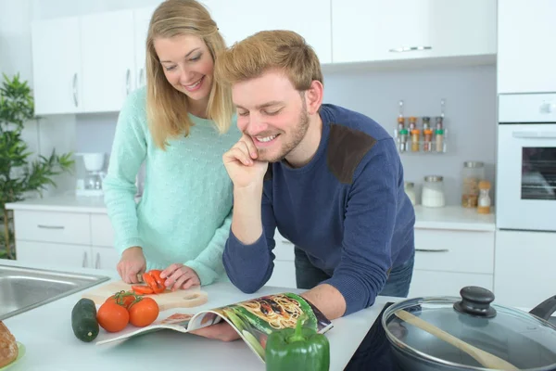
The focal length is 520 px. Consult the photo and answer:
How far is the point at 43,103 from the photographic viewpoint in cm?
344

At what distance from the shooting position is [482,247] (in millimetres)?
2402

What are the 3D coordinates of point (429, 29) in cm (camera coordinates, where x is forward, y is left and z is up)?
(253, -74, 76)

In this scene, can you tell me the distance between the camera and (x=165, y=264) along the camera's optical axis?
162 cm

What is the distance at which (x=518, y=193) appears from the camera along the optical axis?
235 cm

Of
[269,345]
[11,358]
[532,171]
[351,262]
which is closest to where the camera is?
[269,345]

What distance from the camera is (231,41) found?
2912 millimetres

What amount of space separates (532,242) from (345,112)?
1.50m

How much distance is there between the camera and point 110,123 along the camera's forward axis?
3.70 metres

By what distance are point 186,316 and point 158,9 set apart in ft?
2.68

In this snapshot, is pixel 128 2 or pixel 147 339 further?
pixel 128 2

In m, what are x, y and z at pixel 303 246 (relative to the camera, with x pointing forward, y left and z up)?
(1.38, -0.07, -0.16)

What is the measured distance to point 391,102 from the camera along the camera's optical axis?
3.04 m

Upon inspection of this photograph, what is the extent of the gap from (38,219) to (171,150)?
2157 mm

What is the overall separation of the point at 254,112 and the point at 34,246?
276cm

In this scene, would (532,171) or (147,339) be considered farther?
(532,171)

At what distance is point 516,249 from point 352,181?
153 centimetres

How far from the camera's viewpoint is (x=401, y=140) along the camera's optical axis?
9.62 ft

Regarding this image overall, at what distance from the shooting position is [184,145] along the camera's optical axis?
153 cm

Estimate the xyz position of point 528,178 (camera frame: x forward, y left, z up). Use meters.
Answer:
(2.35, -1.13, 0.03)

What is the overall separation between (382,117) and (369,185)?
6.64 feet

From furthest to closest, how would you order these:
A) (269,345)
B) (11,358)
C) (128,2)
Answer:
(128,2) → (11,358) → (269,345)

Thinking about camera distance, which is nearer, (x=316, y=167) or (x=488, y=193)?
(x=316, y=167)
